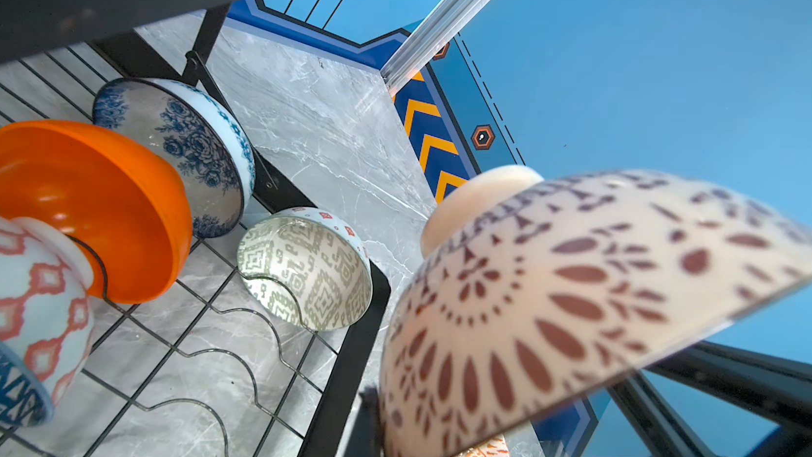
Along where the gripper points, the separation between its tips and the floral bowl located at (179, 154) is 21.6 cm.
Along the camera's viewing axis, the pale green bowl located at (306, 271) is 33.1 cm out.
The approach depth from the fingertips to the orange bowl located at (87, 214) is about 13.2 cm.
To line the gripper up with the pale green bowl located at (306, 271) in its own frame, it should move 8.4 cm left and 10.5 cm down.
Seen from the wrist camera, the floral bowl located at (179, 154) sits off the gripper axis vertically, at 0.7 cm up.
